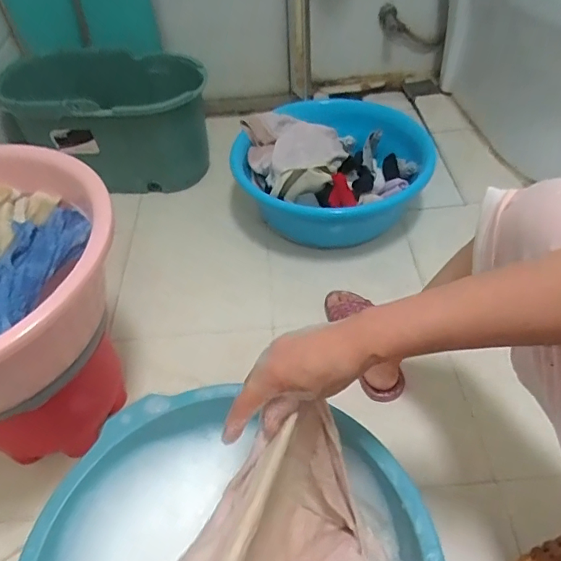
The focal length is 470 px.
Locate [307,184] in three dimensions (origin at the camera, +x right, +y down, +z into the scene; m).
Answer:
(0.054, -0.189, 0.931)

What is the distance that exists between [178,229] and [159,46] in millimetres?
494

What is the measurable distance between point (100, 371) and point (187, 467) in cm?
24.2

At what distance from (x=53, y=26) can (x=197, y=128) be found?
16.11 inches

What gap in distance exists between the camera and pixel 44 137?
102.0 centimetres

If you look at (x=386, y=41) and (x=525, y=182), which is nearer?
(x=525, y=182)

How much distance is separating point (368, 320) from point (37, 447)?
553 mm

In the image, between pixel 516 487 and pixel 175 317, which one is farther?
pixel 175 317

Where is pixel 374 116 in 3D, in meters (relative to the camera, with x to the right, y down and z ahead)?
(0.203, -0.356, 1.029)

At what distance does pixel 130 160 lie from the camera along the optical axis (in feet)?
3.590

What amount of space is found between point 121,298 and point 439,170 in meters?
0.770

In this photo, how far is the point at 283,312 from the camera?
87.6 centimetres

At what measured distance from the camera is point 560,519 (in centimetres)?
62.3

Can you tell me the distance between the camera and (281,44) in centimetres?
122.9

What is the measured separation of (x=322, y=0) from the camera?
1.258 metres

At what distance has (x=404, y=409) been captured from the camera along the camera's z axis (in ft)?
2.353

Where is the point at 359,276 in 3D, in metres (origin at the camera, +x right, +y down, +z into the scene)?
(0.156, -0.008, 0.937)

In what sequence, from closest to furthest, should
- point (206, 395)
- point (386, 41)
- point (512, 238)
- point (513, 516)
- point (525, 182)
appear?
1. point (512, 238)
2. point (206, 395)
3. point (513, 516)
4. point (525, 182)
5. point (386, 41)

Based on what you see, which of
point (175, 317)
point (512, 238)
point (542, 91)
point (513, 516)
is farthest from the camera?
point (542, 91)

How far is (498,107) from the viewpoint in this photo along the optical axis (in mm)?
1297

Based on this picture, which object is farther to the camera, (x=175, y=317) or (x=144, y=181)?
(x=144, y=181)

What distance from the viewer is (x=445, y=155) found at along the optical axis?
3.765 feet

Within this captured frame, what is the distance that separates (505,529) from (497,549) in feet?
0.094
